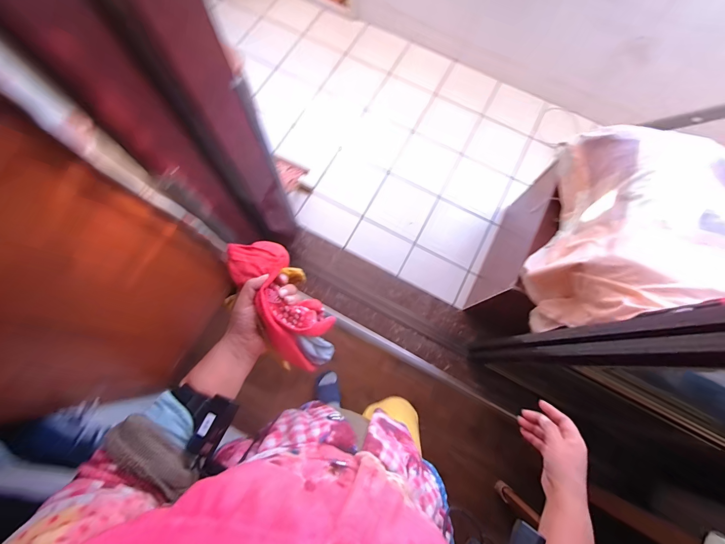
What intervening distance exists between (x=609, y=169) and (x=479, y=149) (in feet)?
3.533

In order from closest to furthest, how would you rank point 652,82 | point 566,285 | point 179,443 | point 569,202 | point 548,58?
point 179,443 → point 566,285 → point 569,202 → point 652,82 → point 548,58

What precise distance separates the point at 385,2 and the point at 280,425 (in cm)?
243.9

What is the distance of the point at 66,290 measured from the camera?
0.623 meters

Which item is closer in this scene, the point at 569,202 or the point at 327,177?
the point at 569,202

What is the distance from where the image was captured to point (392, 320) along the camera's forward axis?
1.528m

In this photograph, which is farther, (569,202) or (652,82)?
(652,82)

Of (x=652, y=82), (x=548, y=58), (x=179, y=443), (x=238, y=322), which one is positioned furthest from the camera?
(x=548, y=58)

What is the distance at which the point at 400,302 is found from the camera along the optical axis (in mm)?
1554

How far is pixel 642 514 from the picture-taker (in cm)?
116.0

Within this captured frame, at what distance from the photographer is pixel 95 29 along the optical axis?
421 mm

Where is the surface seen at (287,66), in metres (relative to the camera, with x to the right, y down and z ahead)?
(-0.474, -1.297, 1.971)

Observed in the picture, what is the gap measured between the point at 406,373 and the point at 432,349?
0.168m

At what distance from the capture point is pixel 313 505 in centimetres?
28.2

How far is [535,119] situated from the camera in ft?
6.366

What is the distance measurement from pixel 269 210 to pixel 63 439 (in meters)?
0.881

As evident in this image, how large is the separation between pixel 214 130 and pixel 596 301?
1.038 m

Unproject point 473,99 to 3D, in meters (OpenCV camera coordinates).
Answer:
(0.708, -1.099, 1.993)

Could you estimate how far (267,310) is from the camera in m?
0.460

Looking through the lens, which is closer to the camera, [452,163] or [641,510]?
[641,510]

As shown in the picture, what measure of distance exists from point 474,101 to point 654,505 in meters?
2.145

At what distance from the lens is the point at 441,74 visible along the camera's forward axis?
2030 millimetres

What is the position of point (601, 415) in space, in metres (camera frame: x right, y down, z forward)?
(1.056, 0.634, 1.381)
